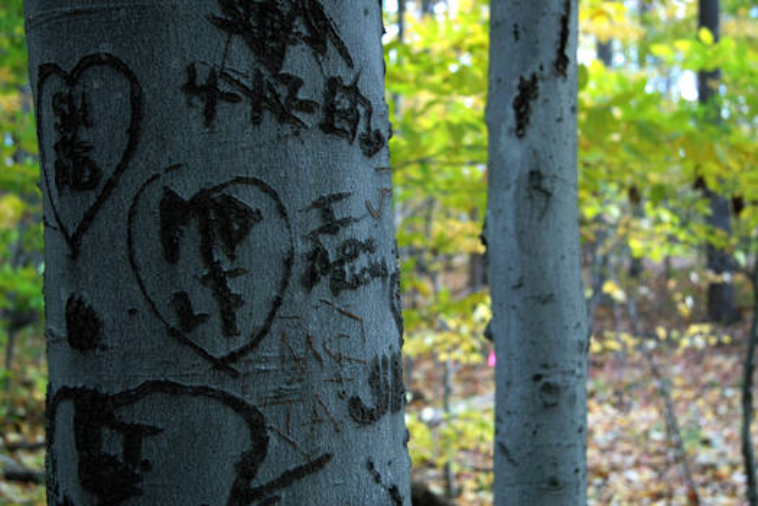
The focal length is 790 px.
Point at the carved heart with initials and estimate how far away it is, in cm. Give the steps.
Location: (85, 138)
Endpoints: (71, 255), (97, 54)
Size in pixels = sqrt((97 - 71)^2 + (255 - 54)^2) = 203 px
Actual size: about 17.1 cm
Depth = focal length * actual size / size in pixels = 790 * 17.1 / 203 = 66.5 cm
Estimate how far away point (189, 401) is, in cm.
64.6
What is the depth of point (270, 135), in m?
0.68
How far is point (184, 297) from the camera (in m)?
0.65
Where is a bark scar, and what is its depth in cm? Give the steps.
Location: (524, 103)
Endpoints: (519, 138), (532, 73)
Size in pixels = sqrt((532 - 519)^2 + (138 - 73)^2) = 66 px
Actual size: about 12.2 cm
Depth = focal length * actual size / size in pixels = 790 * 12.2 / 66 = 146.0 cm
